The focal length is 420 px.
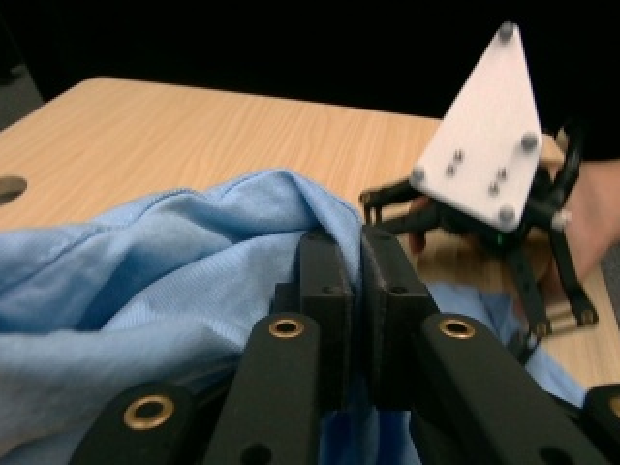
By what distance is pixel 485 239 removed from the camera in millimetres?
243

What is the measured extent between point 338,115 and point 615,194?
30.3 cm

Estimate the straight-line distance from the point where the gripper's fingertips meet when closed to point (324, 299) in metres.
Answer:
0.04

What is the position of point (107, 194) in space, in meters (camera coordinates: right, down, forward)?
(-0.188, -0.035, 0.388)

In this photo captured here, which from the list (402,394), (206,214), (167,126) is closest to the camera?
(402,394)

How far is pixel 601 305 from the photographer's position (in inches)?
11.52

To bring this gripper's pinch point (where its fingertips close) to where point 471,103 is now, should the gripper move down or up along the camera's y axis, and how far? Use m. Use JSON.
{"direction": "up", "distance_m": 0.068}

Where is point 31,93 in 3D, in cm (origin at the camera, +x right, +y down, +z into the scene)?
(-148.7, -74.1, 222.4)

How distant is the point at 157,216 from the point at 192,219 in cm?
1.1

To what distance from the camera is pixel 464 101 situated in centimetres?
19.8

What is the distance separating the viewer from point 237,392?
0.06 metres

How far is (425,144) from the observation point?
0.45 metres

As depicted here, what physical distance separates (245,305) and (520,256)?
17.9 centimetres

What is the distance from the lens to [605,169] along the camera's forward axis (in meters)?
0.27

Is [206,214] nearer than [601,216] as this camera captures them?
Yes

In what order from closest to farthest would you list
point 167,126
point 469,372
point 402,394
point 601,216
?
1. point 469,372
2. point 402,394
3. point 601,216
4. point 167,126

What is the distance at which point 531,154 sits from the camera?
7.17 inches

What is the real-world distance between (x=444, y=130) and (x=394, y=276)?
0.453ft

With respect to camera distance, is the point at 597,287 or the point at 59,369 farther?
the point at 597,287

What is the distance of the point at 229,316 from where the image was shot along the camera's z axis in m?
0.11

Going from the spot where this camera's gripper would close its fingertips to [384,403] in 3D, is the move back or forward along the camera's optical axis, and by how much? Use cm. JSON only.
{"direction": "back", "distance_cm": 3.3}

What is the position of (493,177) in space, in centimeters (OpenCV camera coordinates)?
(8.2, -2.5, 18.9)

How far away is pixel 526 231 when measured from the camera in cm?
23.2

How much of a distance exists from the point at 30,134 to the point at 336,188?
357 mm

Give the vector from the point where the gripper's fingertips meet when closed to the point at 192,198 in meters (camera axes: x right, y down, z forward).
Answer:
(-0.043, -0.017, 0.007)

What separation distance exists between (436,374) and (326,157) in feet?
1.23

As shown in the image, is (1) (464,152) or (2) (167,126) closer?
(1) (464,152)
